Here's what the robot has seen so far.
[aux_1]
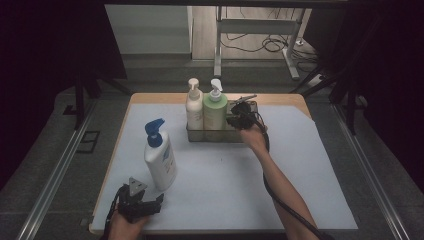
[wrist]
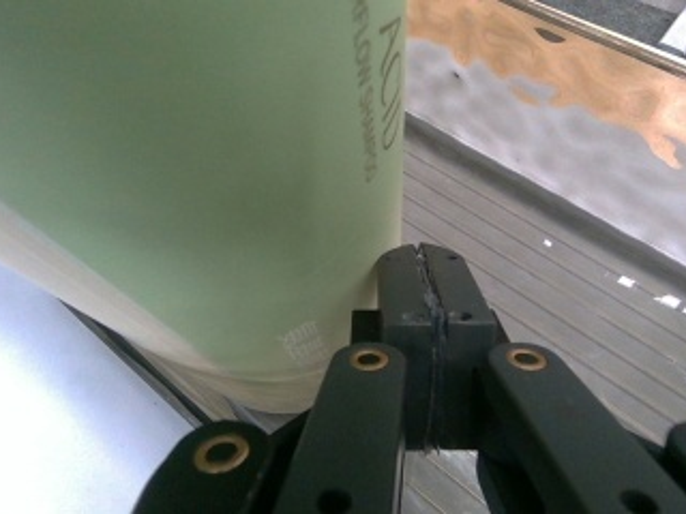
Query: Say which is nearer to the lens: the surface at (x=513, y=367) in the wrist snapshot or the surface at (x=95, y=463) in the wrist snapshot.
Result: The surface at (x=513, y=367) in the wrist snapshot
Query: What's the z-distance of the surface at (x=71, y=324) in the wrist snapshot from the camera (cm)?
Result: Around 19.2 centimetres
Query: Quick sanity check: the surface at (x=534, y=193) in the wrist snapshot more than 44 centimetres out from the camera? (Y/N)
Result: N
